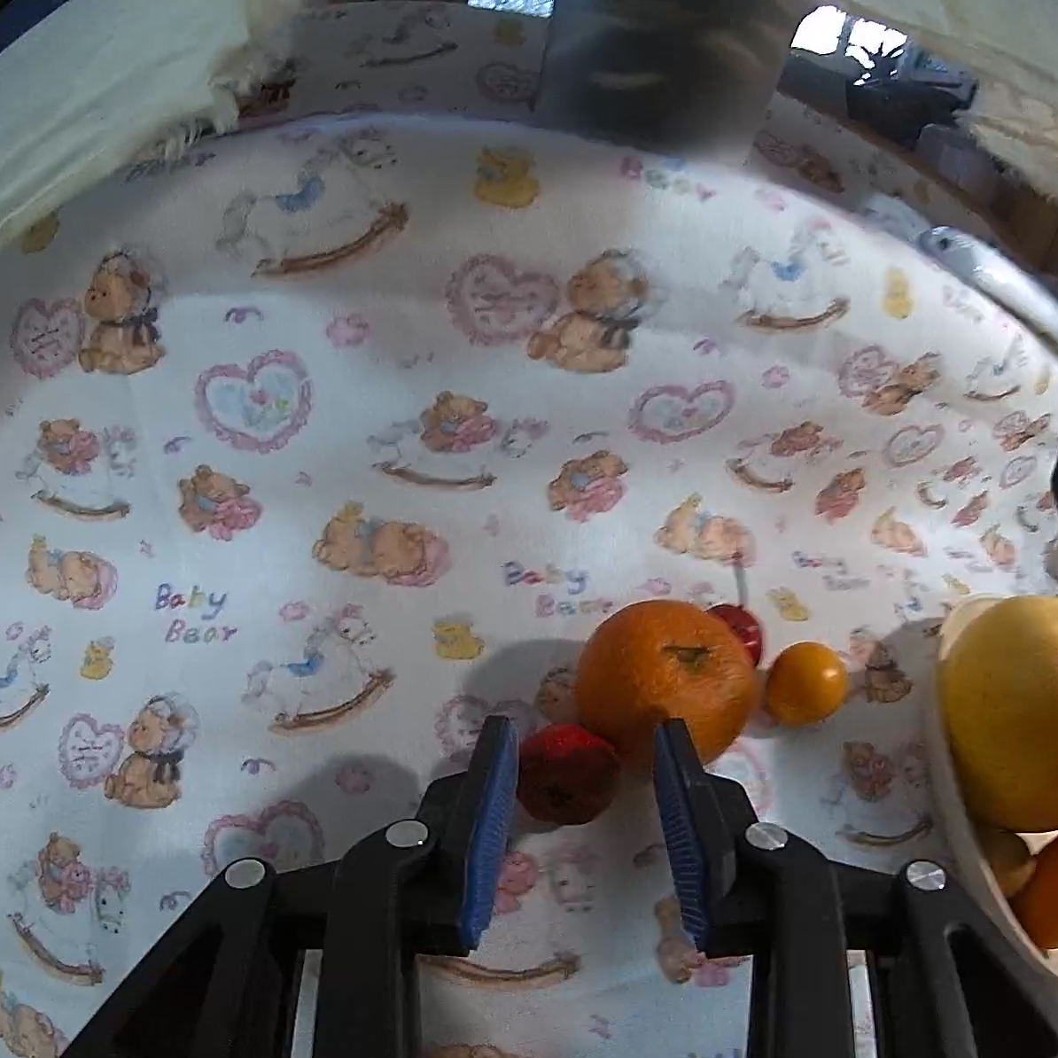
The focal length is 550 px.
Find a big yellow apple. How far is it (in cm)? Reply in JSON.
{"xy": [1026, 726], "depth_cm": 11.7}
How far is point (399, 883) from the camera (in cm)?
6.6
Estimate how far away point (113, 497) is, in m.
0.131
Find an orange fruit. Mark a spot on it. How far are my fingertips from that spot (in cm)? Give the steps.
Where the fingertips would meet: pixel (576, 733), depth ≈ 13.1 cm
Orange fruit: pixel (657, 662), depth ≈ 13.6 cm
Forward = object depth − fingertip depth = 13.6 − 13.1 = 0.5 cm
Right of the fingertips ≈ 2.0 cm
Down from the fingertips ≈ -1.7 cm
Distance = √(forward² + right² + down²) = √(0.5² + 2.0² + (-1.7)²) = 2.7 cm
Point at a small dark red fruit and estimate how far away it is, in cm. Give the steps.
Position in the image: (746, 618)
Edge pixels: (722, 603), (762, 649)
Size in pixels = √((762 − 722)² + (649 − 603)²) = 61 px
True size ≈ 2.1 cm
Depth = focal length × true size ÷ size in pixels = 550 × 2.1 ÷ 61 = 18.9 cm
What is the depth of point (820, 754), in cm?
16.9
